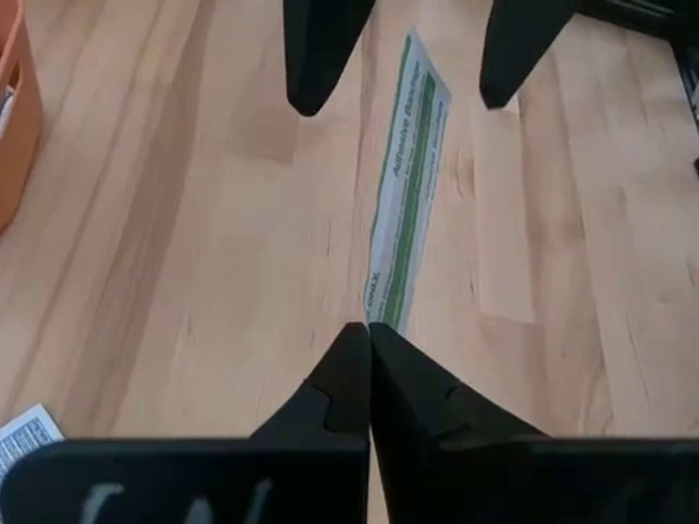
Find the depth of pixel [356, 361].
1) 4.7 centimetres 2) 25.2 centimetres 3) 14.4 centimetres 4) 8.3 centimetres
4
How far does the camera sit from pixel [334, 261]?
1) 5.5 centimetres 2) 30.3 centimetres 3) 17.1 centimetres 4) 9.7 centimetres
2
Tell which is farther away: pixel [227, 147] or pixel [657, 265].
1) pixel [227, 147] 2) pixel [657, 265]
2
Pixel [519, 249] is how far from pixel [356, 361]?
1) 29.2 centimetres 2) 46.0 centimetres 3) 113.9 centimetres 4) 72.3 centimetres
1
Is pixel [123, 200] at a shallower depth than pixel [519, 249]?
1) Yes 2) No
1
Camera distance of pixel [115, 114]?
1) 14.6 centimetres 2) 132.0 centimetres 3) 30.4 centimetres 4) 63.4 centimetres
3
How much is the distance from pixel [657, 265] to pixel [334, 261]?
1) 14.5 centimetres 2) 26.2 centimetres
2
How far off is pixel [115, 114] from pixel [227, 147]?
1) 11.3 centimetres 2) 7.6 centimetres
2
